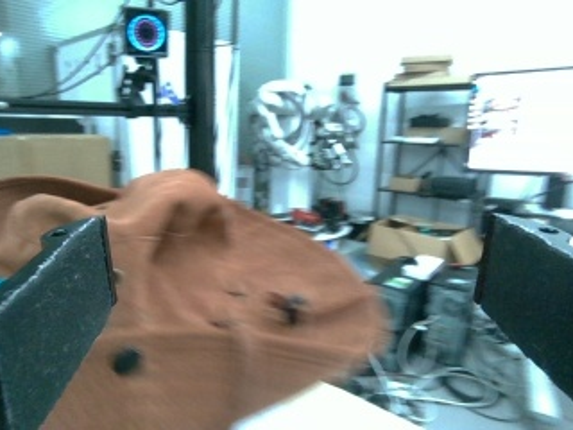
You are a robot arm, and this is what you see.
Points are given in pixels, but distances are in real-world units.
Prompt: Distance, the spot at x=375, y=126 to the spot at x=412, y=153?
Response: ~0.38 m

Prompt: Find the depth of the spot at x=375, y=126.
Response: ~3.36 m

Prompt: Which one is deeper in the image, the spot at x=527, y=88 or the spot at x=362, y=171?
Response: The spot at x=362, y=171

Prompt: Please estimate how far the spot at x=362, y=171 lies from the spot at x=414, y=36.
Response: ~1.12 m

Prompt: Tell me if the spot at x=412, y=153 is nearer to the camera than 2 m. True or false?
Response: False

